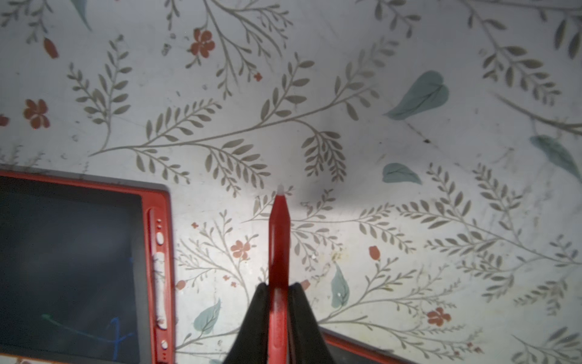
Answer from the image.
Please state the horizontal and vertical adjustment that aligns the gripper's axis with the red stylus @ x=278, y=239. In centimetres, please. 0.2 centimeters to the left, then 2.7 centimeters up
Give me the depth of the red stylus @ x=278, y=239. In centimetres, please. 8.7 centimeters
